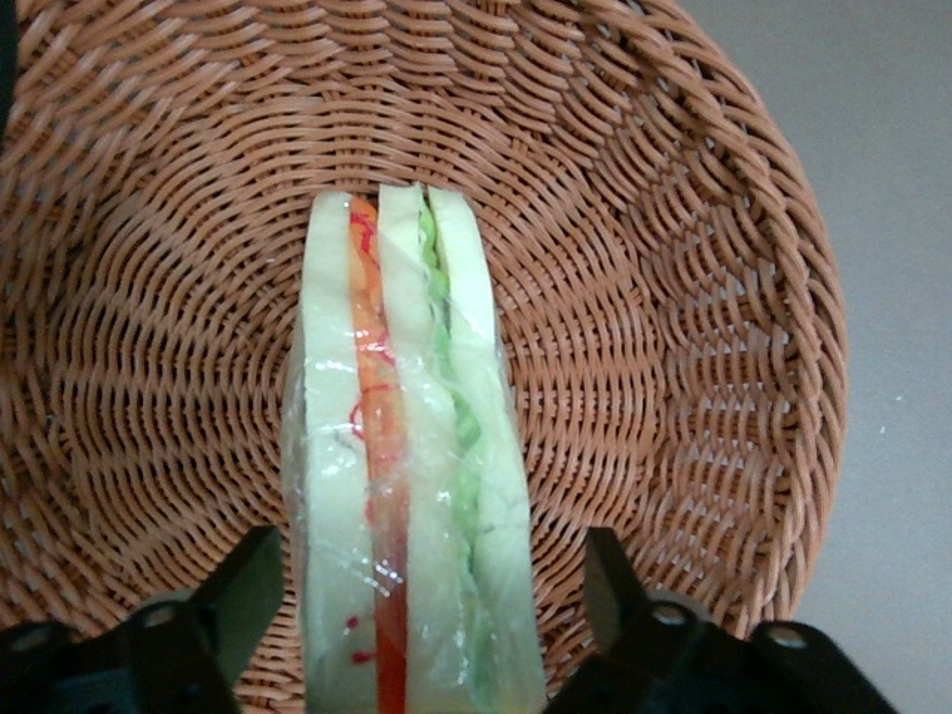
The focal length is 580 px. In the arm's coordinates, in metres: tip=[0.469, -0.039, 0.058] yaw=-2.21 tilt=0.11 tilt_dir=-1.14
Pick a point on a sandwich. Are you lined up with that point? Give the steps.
Sandwich: at (405, 491)
Where the gripper would land: (437, 549)
Gap right in the image ≈ -0.006 m
Gap up in the image ≈ 0.029 m
Image right, in the arm's axes = (cos(yaw), sin(yaw)) = (cos(-2.21), sin(-2.21)) = (-0.597, -0.803)
Image up, in the arm's axes = (-sin(yaw), cos(yaw)) = (0.803, -0.597)
Move = gap right × image right + gap up × image up = -0.006 × (-0.597, -0.803) + 0.029 × (0.803, -0.597) = (0.027, -0.012) m
Goal = tip + move = (0.469, -0.039) + (0.027, -0.012) = (0.496, -0.051) m
Length of the move = √(0.027² + (-0.012)²) = 0.030 m
Lined up (within 0.02 m)? 0.030 ≥ 0.02, so no
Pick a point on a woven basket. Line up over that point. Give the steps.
Woven basket: at (699, 298)
Where the gripper would land: (437, 549)
Gap right in the image ≈ 0.087 m
Gap up in the image ≈ 0.071 m
Image right, in the arm's axes = (cos(yaw), sin(yaw)) = (cos(-2.21), sin(-2.21)) = (-0.597, -0.803)
Image up, in the arm's axes = (-sin(yaw), cos(yaw)) = (0.803, -0.597)
Move = gap right × image right + gap up × image up = 0.087 × (-0.597, -0.803) + 0.071 × (0.803, -0.597) = (0.005, -0.112) m
Goal = tip + move = (0.469, -0.039) + (0.005, -0.112) = (0.474, -0.151) m
Length of the move = √(0.005² + (-0.112)²) = 0.112 m
Lined up before moving (within 0.02 m)? 0.112 ≥ 0.02, so no
